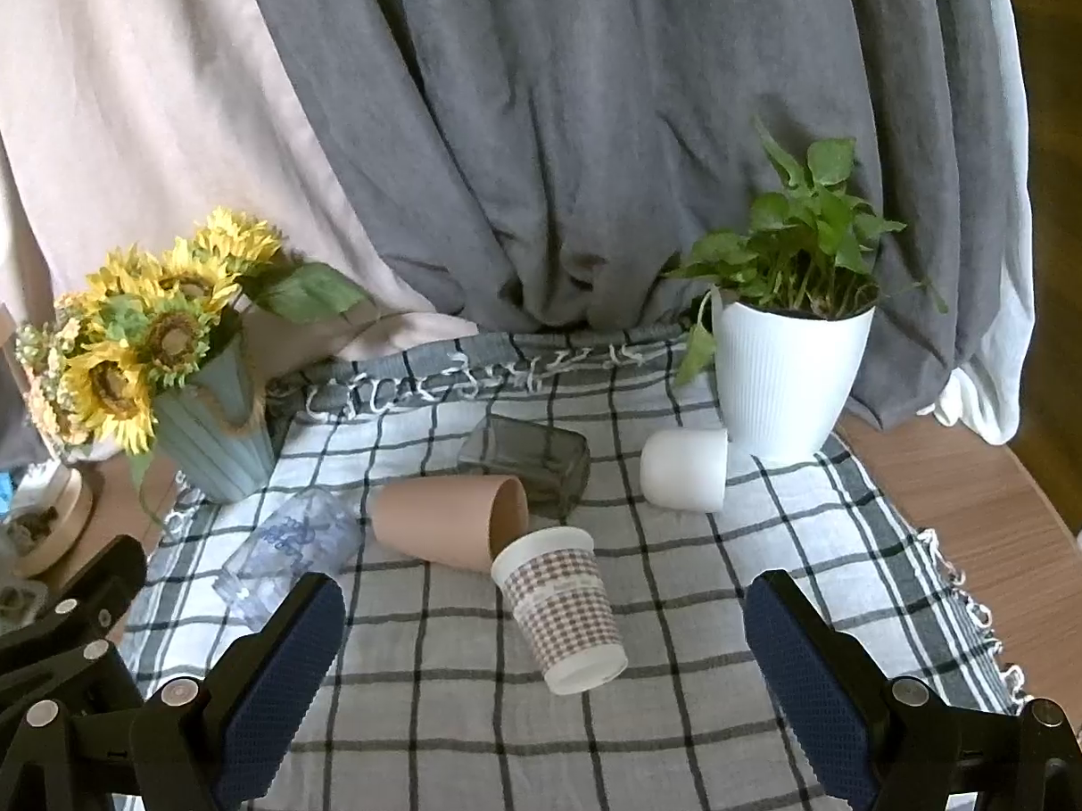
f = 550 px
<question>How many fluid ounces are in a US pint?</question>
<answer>16 fluid ounces</answer>
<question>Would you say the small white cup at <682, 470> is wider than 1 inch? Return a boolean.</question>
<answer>true</answer>
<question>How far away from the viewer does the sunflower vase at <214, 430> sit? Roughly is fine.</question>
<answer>18 inches</answer>
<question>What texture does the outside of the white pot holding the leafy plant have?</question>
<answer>Fine vertical ribs</answer>
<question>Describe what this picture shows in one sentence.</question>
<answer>Several cups lie on their sides on a fringed cloth, with sunflowers and a green potted plant behind them in front of curtains, and black gripper fingers in the foreground.</answer>
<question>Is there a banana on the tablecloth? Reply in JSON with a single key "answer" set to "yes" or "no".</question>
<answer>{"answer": "no"}</answer>
